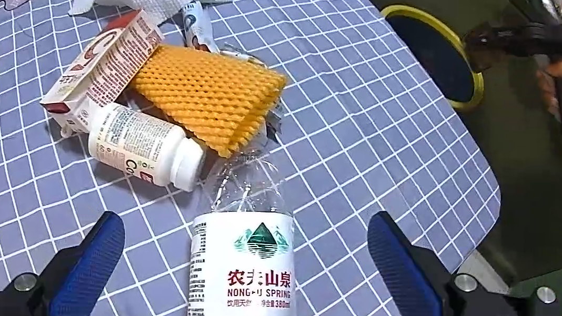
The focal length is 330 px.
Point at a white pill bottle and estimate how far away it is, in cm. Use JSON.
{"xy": [145, 147], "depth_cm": 21.3}
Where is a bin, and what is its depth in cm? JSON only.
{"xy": [437, 47], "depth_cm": 54.7}
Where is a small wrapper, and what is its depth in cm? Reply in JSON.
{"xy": [194, 24], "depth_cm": 30.2}
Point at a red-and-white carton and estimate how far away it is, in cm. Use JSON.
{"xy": [103, 65], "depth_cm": 23.3}
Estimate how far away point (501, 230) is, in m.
0.855
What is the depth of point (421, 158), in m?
0.300
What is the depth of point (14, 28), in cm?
29.6
